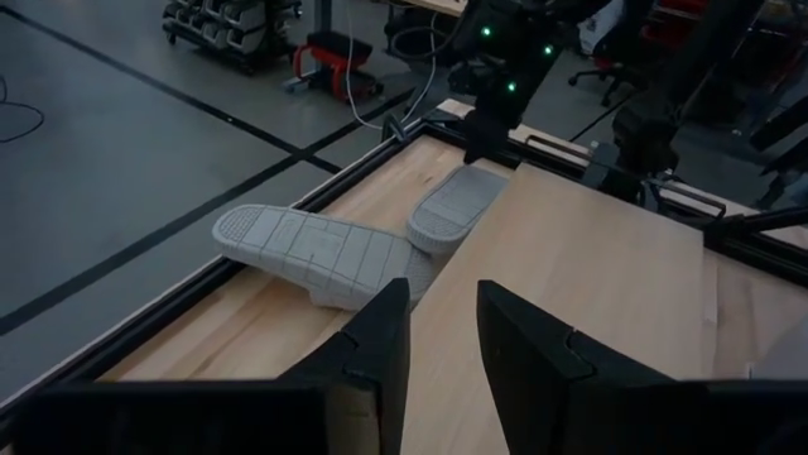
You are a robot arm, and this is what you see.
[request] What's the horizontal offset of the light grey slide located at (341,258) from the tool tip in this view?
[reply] 8.3 cm to the left
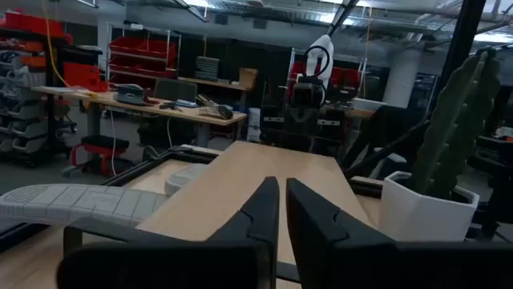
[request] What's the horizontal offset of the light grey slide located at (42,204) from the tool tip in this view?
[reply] 30.0 cm to the left
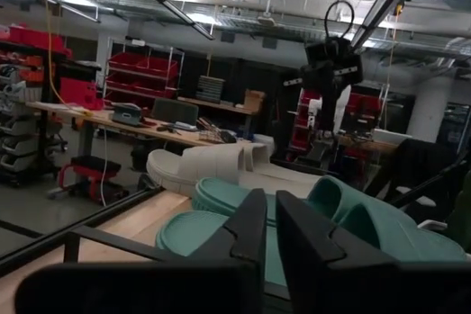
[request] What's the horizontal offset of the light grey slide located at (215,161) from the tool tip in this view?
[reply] 4.5 cm to the left
